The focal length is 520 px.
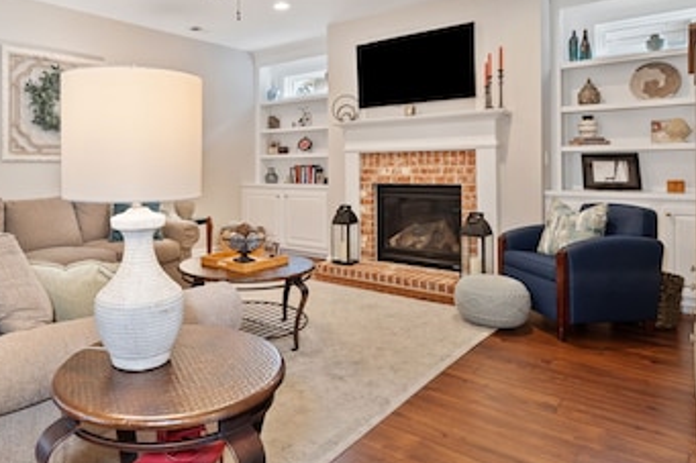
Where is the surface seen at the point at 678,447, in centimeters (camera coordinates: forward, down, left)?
(235, 79, -121)

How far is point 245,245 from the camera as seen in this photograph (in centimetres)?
330

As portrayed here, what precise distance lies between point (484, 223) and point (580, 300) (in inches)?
46.6

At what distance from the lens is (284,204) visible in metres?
6.19

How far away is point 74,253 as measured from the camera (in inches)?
146

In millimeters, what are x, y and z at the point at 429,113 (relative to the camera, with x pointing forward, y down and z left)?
(5019, -1154, -727)

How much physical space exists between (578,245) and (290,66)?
14.4ft

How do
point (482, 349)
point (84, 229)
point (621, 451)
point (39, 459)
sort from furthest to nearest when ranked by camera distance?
point (84, 229), point (482, 349), point (621, 451), point (39, 459)

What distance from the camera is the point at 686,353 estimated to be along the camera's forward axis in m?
3.37

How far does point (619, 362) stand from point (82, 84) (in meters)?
3.09

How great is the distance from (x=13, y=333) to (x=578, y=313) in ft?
10.2

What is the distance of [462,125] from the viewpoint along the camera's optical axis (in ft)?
15.7

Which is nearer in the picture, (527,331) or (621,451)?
(621,451)

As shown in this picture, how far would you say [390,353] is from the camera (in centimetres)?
315

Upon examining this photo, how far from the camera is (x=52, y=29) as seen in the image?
4.17 meters

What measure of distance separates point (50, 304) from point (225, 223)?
4.83 metres

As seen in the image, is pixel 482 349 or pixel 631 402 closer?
pixel 631 402

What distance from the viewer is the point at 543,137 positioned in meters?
4.54

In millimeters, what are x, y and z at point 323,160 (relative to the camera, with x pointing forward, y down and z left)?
(6460, -922, 356)

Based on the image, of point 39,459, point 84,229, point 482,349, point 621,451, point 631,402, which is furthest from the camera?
point 84,229

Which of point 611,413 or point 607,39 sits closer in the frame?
point 611,413

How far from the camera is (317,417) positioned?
92.9 inches

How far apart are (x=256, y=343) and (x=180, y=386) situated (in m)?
0.31
